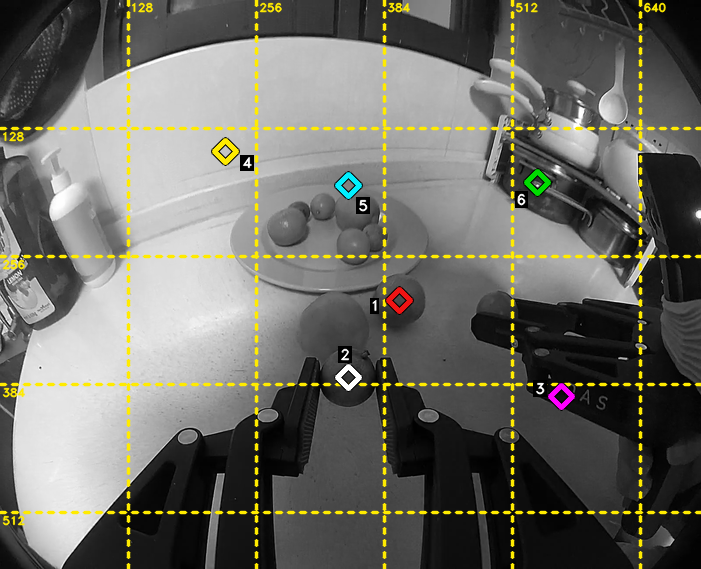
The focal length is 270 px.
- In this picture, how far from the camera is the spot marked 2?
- About 108mm.
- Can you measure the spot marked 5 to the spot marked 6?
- They're about 346mm apart.
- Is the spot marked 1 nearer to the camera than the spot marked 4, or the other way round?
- Going with the spot marked 1.
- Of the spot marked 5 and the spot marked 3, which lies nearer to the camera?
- The nearer one is the spot marked 3.
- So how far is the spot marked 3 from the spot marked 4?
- Around 412mm.
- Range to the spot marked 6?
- I'd estimate 367mm.
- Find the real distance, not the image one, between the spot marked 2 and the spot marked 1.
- It comes to 104mm.
